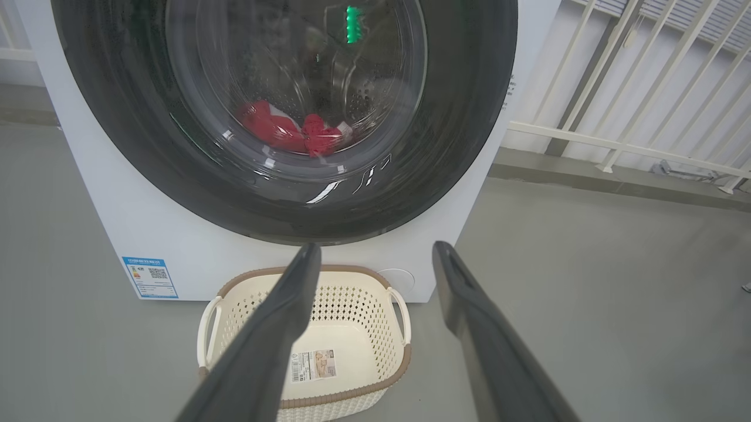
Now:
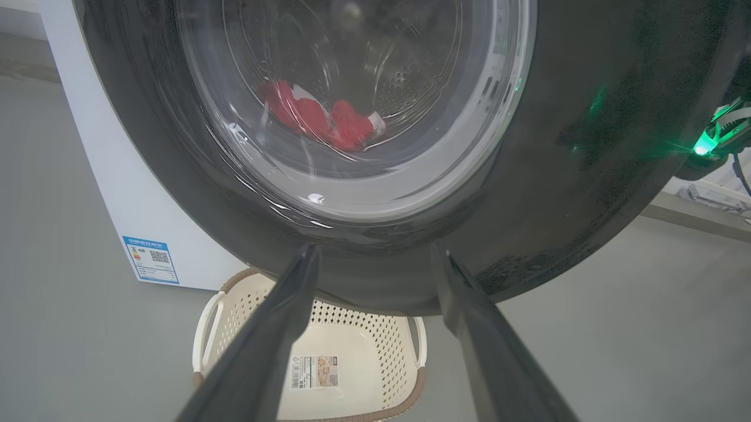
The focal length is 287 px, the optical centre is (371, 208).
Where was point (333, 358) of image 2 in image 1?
[329, 352]
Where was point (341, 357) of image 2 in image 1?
[337, 350]
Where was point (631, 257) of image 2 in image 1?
[608, 233]
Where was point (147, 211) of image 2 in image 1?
[144, 231]
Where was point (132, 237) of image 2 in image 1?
[132, 256]
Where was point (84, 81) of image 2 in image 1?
[80, 118]
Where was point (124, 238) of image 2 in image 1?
[124, 258]
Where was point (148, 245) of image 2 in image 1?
[146, 263]
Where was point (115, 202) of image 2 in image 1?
[113, 225]
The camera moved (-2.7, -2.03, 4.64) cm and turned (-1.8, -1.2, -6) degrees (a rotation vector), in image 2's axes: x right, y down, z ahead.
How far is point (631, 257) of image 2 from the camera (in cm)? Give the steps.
Match in image 1: (608, 233)
Lens distortion: too large to triangulate
Estimated depth ≈ 103.6 cm
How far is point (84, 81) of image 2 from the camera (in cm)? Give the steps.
Match in image 1: (80, 118)
Lens distortion: too large to triangulate
Estimated depth ≈ 29.5 cm
